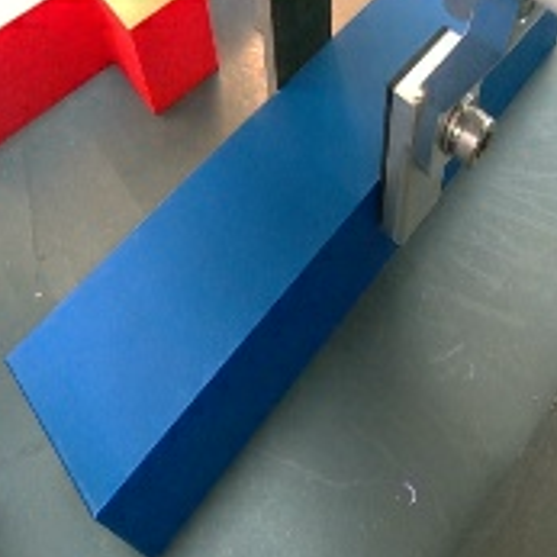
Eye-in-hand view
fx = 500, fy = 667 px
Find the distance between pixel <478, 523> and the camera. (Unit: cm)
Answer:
12.4 cm.
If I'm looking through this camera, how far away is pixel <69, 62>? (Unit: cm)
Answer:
It's about 19.7 cm away.
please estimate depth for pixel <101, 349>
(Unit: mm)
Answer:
It's 124 mm away.
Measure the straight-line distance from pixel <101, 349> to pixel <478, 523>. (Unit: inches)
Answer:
It comes to 3.9 in.
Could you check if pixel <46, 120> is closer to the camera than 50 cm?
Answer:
yep
